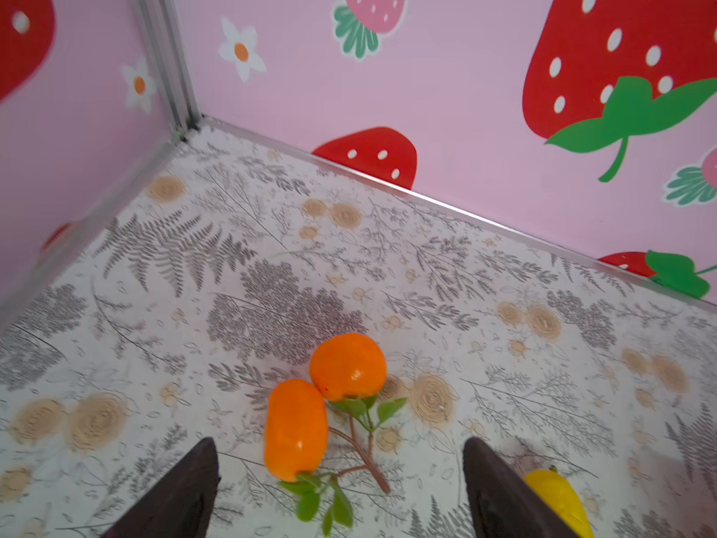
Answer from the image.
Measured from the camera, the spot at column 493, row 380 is 0.301 m away.
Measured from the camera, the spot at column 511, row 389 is 0.300 m away.
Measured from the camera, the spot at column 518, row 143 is 0.342 m away.
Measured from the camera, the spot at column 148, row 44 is 0.335 m away.
